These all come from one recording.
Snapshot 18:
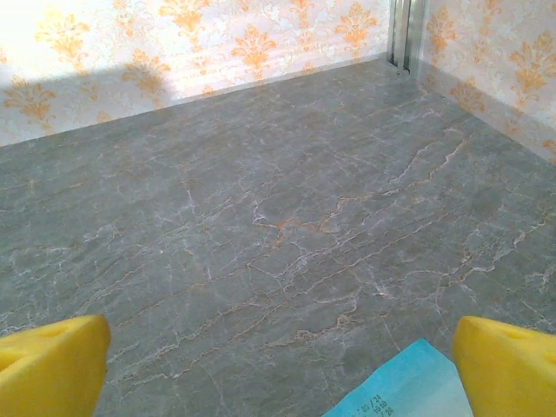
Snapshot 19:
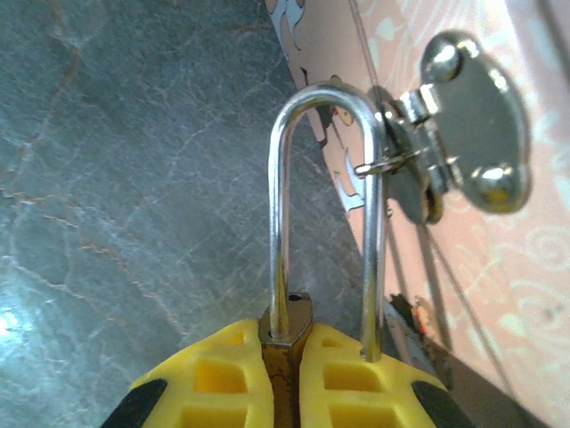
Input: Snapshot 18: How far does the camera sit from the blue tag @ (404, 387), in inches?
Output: 5.9 in
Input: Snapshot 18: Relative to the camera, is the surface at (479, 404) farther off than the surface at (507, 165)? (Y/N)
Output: N
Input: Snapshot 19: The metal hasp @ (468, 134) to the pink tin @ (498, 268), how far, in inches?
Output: 0.9 in
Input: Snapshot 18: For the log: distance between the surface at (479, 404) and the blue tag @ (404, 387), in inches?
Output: 2.9 in
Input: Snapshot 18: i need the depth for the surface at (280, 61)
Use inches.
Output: 18.2 in
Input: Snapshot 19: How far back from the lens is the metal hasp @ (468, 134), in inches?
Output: 2.0 in
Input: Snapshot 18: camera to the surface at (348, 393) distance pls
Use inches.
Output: 6.0 in
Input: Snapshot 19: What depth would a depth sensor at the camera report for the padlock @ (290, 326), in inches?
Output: 3.3 in
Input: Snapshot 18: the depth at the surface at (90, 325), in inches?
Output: 3.4 in
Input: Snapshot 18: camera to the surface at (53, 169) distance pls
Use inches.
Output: 13.6 in
